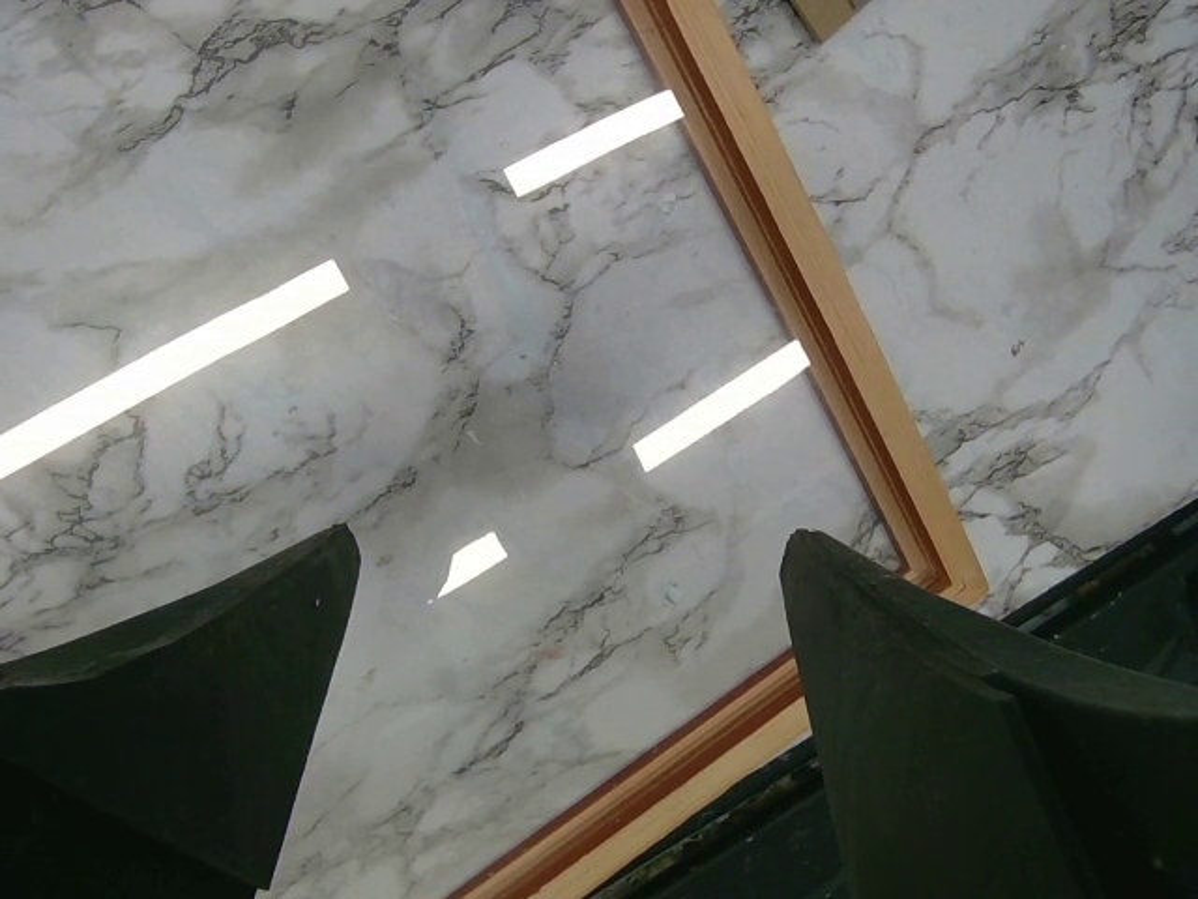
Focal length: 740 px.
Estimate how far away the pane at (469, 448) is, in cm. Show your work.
Real size ≈ 26.1 cm
Edges: (62, 448), (843, 448)
Size in the image = 843 − 62 = 781 px
Depth = focal length × real size / size in the image = 740 × 26.1 / 781 = 24.7 cm
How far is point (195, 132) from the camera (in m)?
0.211
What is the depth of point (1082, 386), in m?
0.303
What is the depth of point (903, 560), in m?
0.294
